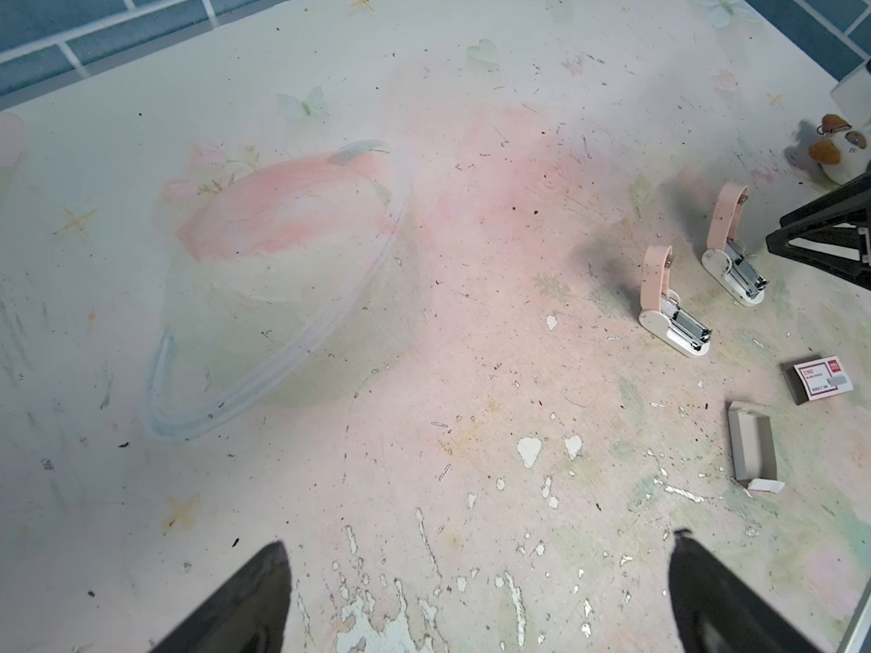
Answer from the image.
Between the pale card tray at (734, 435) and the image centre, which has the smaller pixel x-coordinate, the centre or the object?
the centre
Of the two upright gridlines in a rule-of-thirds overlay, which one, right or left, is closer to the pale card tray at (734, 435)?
right
